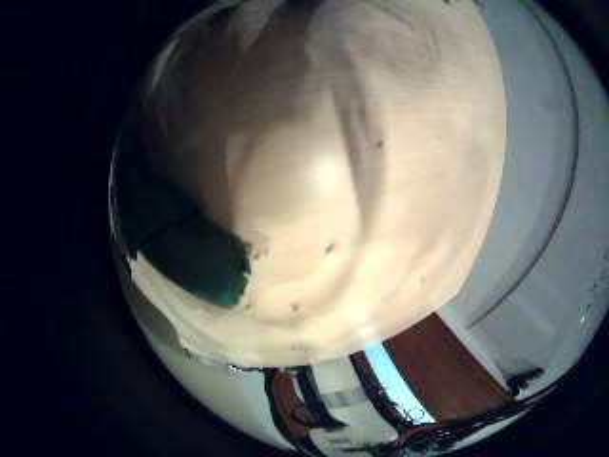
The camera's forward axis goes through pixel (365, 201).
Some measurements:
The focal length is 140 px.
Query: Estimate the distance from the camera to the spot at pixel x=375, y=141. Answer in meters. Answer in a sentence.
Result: I'd say 0.060 meters.
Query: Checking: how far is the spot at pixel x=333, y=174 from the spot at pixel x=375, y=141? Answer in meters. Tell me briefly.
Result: Best guess: 0.023 meters.
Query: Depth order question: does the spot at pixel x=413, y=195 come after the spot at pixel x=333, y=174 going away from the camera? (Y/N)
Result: Y
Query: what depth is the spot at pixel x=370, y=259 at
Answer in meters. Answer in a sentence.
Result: Its depth is about 0.088 meters.
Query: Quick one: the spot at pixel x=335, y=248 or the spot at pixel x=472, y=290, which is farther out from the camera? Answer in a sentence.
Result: The spot at pixel x=472, y=290 sits farther back.
